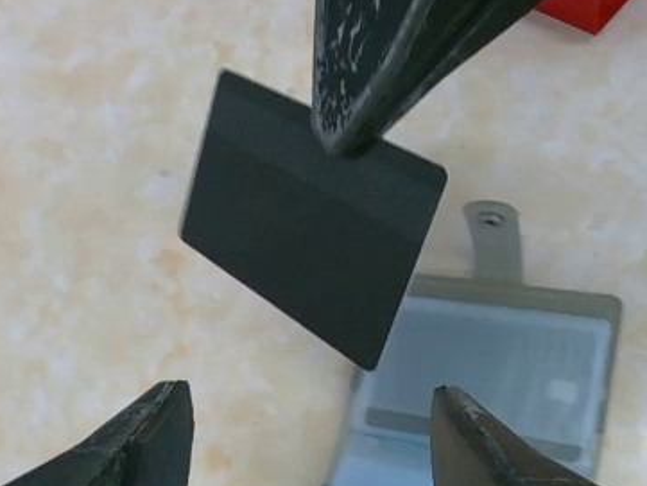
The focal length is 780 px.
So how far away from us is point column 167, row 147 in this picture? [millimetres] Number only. 447
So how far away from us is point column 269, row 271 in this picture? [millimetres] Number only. 206
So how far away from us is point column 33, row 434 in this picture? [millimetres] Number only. 377
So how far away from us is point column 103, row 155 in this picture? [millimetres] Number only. 460
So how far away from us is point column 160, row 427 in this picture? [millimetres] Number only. 116
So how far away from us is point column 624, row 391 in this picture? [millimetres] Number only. 302
